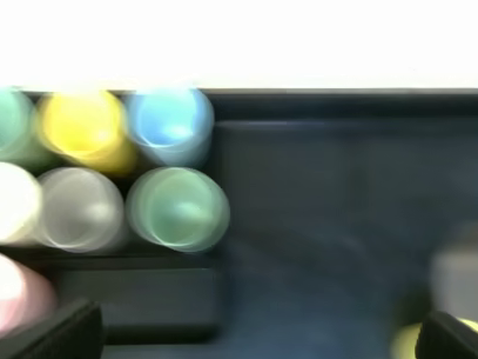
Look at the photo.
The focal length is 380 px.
Question: For 'the gripper does not have the yellow cup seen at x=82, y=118 on its ___ side' to be inaccurate in the camera view, which word goes in the blank, left or right?
Answer: left

Question: Viewed in portrait after a clockwise quarter-turn, does the yellow cup lie toward the bottom or top?
Answer: top

Question: If the robot was trying to centre the black tray seen at x=355, y=174, did its aim overshoot to the right?
Answer: no

